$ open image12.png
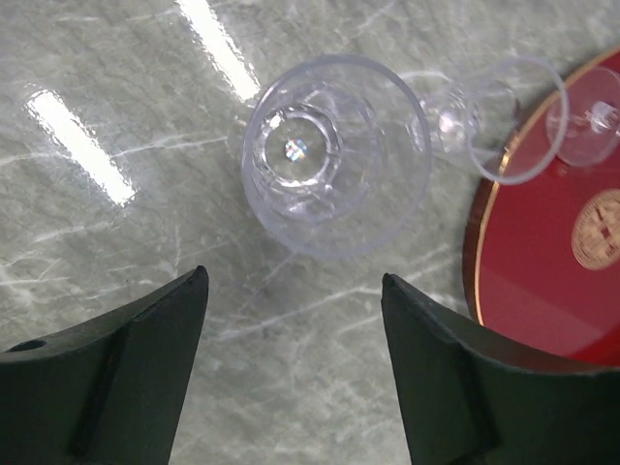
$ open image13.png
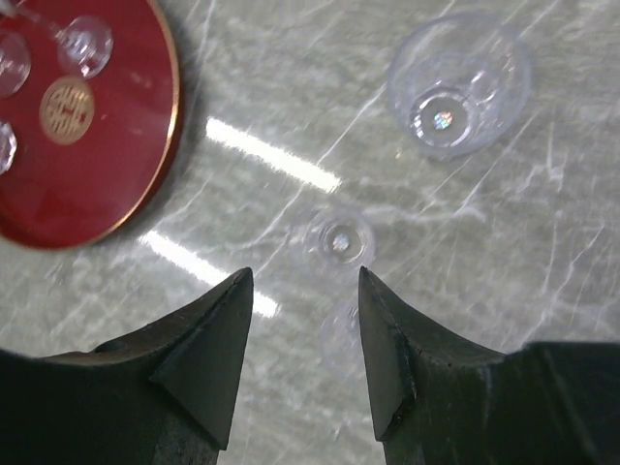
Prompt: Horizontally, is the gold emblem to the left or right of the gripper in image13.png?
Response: left

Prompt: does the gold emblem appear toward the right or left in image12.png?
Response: right

